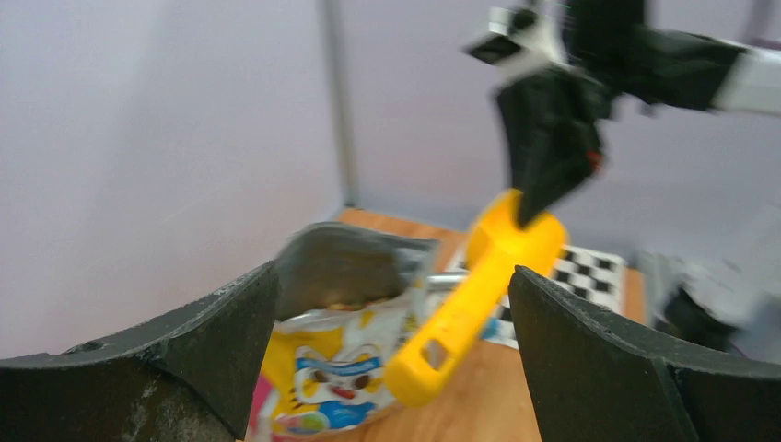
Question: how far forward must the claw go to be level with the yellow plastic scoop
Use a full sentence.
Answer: Along where the gripper points, the separation between its tips and the yellow plastic scoop is 5.5 cm.

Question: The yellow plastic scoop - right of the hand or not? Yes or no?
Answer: Yes

